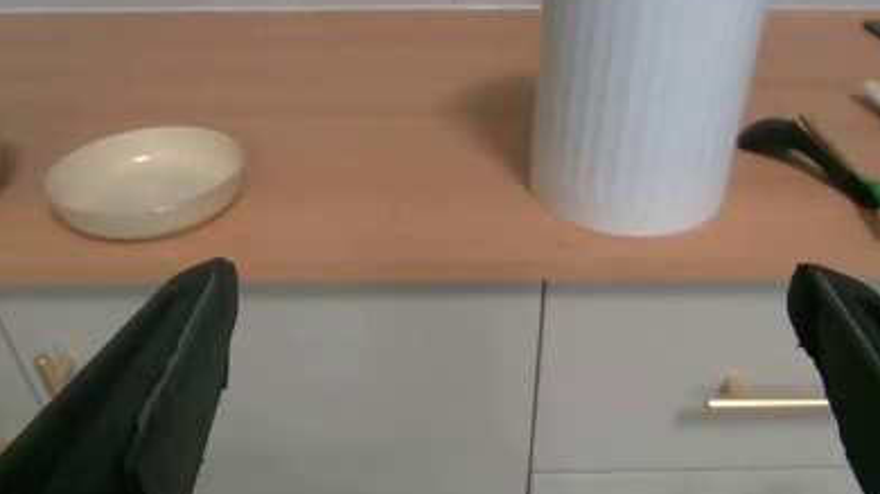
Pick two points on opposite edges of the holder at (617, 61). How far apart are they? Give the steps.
Actual size ≈ 12.9 cm
Edges: (539, 57), (751, 70)
Apparent size = sqrt((751 - 539)^2 + (70 - 57)^2) = 212 px
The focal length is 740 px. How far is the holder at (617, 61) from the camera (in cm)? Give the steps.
Distance = focal length * actual size / apparent size = 740 * 12.9 / 212 = 45.0 cm
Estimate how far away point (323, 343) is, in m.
0.532
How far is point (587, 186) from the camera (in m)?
0.481
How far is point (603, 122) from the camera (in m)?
0.452
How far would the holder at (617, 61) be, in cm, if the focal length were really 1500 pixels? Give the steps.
Distance = focal length * actual size / apparent size = 1500 * 12.9 / 212 = 91.3 cm
